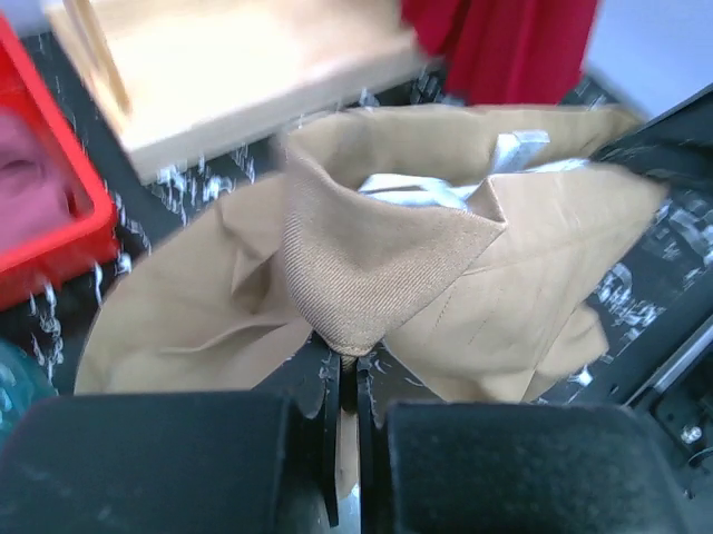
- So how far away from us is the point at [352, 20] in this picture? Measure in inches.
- Its depth is about 23.6 inches.
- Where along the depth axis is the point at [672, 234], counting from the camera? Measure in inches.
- Roughly 20.7 inches from the viewpoint.
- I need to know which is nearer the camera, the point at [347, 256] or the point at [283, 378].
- It looks like the point at [283, 378] is nearer.
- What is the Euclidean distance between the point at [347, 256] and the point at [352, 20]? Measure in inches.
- approx 23.6 inches
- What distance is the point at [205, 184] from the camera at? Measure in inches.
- About 18.1 inches.
